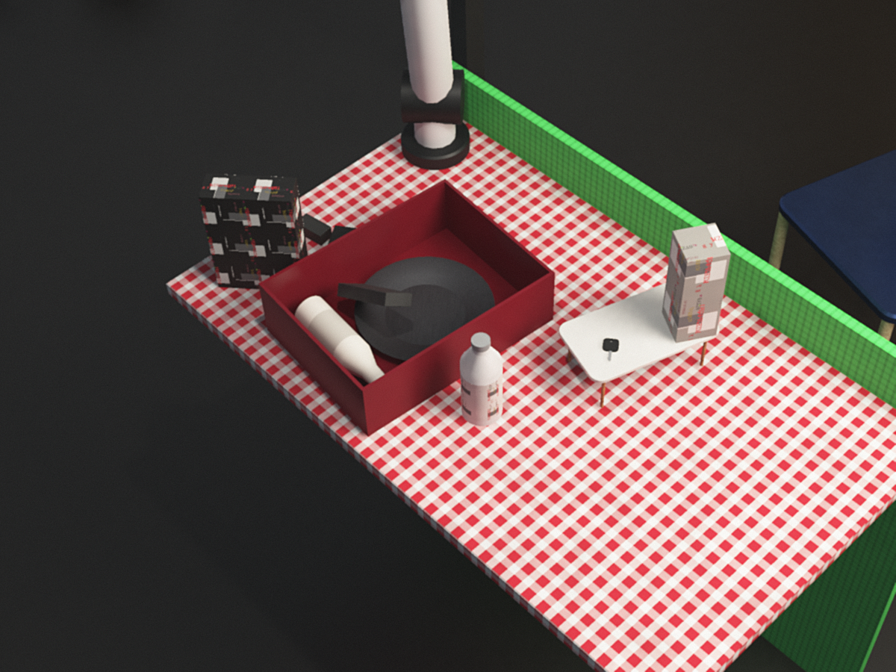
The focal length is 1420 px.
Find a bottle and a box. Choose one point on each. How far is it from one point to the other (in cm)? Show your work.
Bottle: at (481, 382), depth ≈ 223.7 cm
Box: at (375, 295), depth ≈ 237.1 cm
Difference in the image plane ≈ 22.5 cm
Depth difference = 237.1 − 223.7 = 13.4 cm
Total distance = √(difference in the image plane² + depth difference²) = √(22.5² + 13.4²) = 26.2 cm
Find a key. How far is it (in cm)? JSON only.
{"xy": [610, 346], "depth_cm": 230.8}
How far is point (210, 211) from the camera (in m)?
2.397
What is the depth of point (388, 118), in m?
4.214
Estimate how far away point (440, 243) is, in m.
2.596
